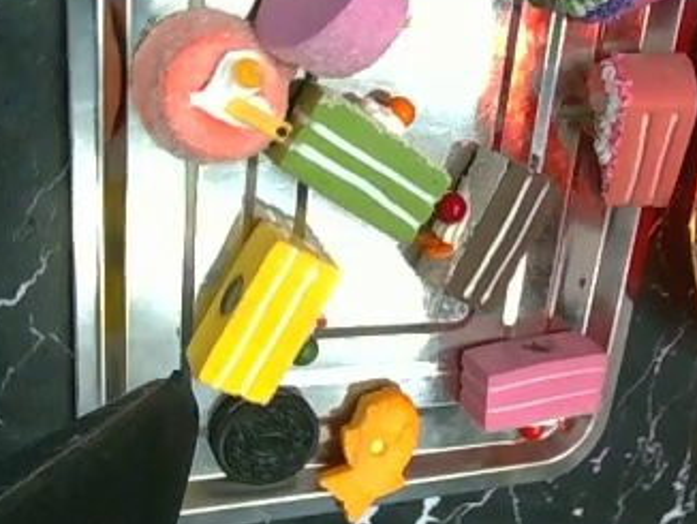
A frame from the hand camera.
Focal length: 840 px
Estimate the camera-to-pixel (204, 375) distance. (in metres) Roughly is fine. 0.33 metres
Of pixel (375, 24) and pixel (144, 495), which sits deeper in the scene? pixel (375, 24)
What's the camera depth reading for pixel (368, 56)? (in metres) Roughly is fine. 0.29 metres
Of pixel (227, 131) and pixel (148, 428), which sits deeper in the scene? pixel (227, 131)
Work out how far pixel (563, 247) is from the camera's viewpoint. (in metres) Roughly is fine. 0.40 metres
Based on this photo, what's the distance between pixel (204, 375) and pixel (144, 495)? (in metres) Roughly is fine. 0.20 metres
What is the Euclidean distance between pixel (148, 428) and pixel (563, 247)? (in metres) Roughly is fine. 0.30 metres
